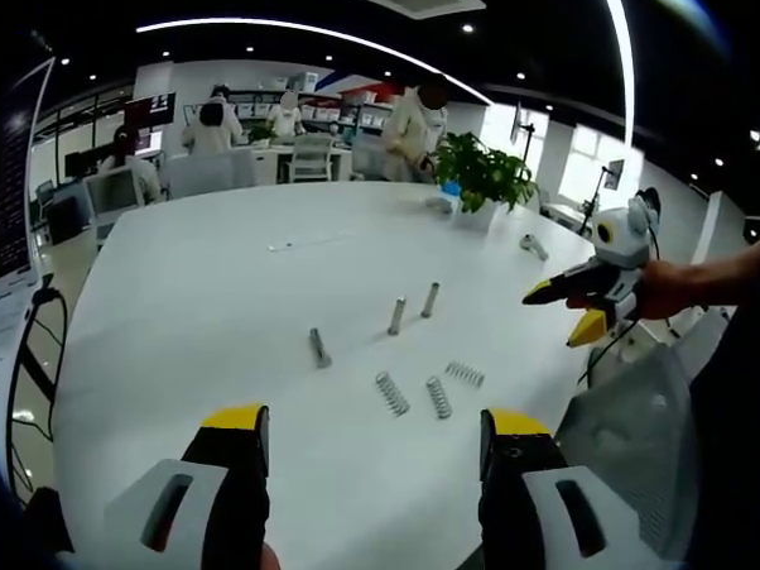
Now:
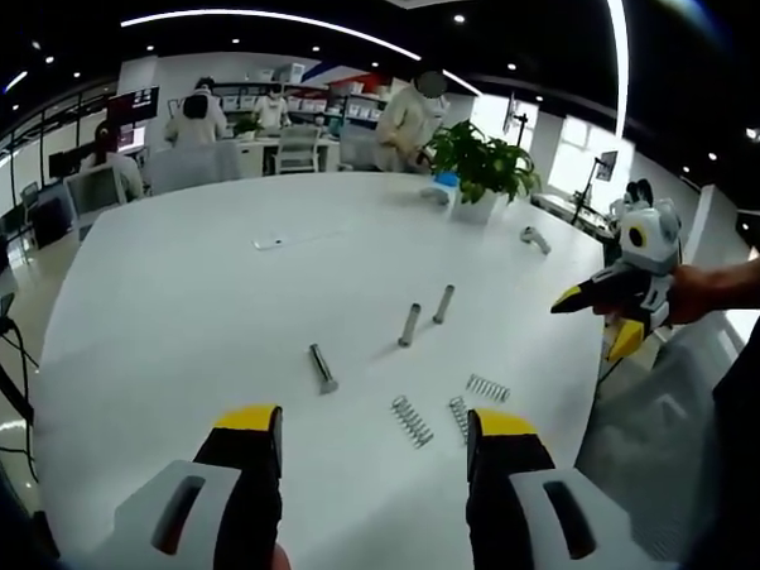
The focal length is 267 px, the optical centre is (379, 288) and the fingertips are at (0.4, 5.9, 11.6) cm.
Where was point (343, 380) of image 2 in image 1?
[336, 358]
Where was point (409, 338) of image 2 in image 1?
[397, 328]
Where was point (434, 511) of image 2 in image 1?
[411, 472]
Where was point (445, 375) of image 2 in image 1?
[426, 360]
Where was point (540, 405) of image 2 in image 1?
[519, 391]
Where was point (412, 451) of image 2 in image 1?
[391, 420]
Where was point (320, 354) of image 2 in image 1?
[318, 337]
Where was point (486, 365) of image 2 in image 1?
[469, 355]
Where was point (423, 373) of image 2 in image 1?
[408, 357]
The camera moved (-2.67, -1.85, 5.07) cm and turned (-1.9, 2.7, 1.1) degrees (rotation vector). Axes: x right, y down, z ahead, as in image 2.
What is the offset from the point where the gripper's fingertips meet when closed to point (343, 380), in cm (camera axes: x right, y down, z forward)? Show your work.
In image 1: (336, 358)
Lens distortion: small
With the camera's turn undone = (336, 358) rotated by (1.9, -2.7, -1.1) degrees = (325, 350)
Disparity in y = 350 − 380 = -30 px
Pixels from centre = 350 − 288 = 62 px
Depth = (focal length × move down − pixels from centre × move ahead) / disparity = (267 × (-1.85) − 62 × 5.07) / (-30) = (-493.95 − 314.34) / (-30) = -808.29 / (-30) = 26.9 cm
Right of the camera ≈ -3.8 cm
Down from the camera ≈ 9.8 cm
From the fingertips = (right, down, depth) − fingertips = (-3.8, 9.8, 26.9) − (0.4, 5.9, 11.6) = (-4.2, 3.9, 15.3) cm
If I closed now, would that point be between the fingertips? no
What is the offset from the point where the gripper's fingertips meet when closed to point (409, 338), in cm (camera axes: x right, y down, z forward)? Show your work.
In image 1: (397, 328)
Lens distortion: small
With the camera's turn undone = (397, 328) rotated by (1.9, -2.7, -1.1) degrees = (385, 319)
Disparity in x = 385 − 409 = -24 px
Pixels from centre = 385 − 379 = 6 px
Depth = (focal length × move right − pixels from centre × move ahead) / disparity = (267 × (-2.67) − 6 × 5.07) / (-24) = (-712.89 − 30.42) / (-24) = -743.31 / (-24) = 31.0 cm
Right of the camera = (x − centre x) × depth / focal length = (409 − 379) × 31.0 / 267 = 3.5 cm
Down from the camera = (y − centre y) × depth / focal length = (338 − 288) × 31.0 / 267 = 5.8 cm
From the fingertips = (right, down, depth) − fingertips = (3.5, 5.8, 31.0) − (0.4, 5.9, 11.6) = (3.1, -0.1, 19.4) cm
If I closed now, would that point be between the fingertips? no
